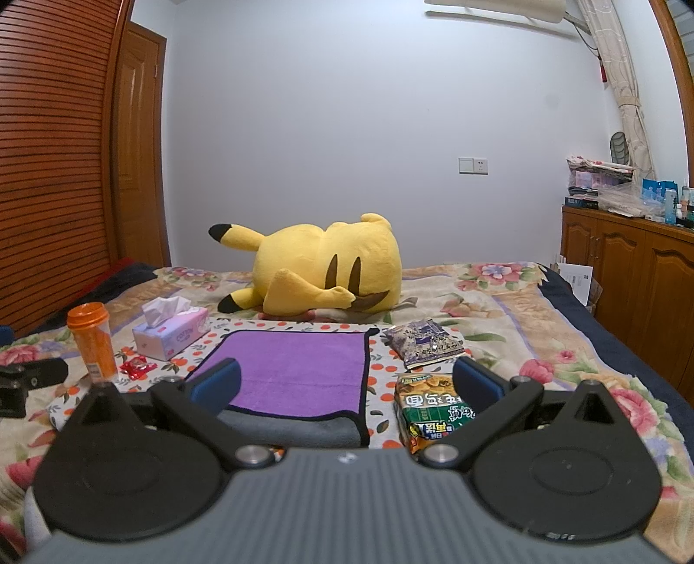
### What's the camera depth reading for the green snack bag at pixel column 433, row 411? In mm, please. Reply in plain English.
That's 341 millimetres.

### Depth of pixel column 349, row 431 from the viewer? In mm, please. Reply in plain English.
The camera is 335 millimetres from pixel column 349, row 431.

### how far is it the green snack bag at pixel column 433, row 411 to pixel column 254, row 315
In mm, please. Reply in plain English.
They're about 580 millimetres apart.

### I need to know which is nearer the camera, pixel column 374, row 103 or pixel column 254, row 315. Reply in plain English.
Pretty sure it's pixel column 254, row 315.

